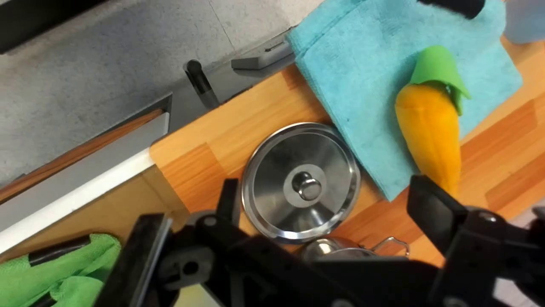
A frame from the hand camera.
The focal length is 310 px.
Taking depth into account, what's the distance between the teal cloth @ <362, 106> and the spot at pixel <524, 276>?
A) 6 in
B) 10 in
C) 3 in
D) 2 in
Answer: A
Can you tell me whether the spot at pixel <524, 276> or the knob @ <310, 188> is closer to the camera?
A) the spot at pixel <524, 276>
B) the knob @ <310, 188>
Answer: A
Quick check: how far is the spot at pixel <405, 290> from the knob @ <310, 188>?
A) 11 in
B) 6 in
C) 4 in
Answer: B
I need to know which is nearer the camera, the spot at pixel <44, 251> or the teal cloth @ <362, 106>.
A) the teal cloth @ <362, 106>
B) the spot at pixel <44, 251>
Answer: A
